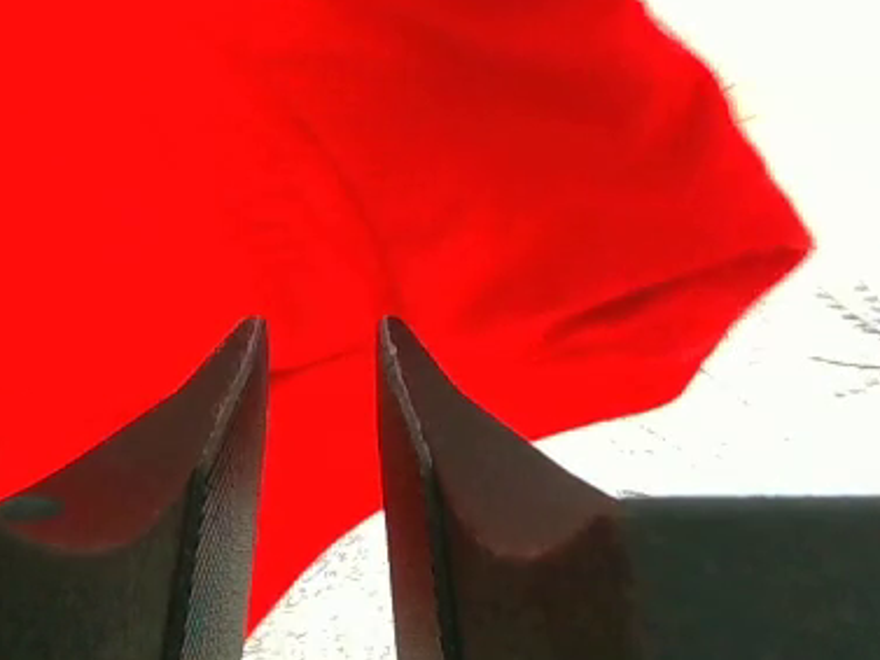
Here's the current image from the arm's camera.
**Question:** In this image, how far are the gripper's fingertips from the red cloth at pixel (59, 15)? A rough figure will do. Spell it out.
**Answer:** Nine centimetres.

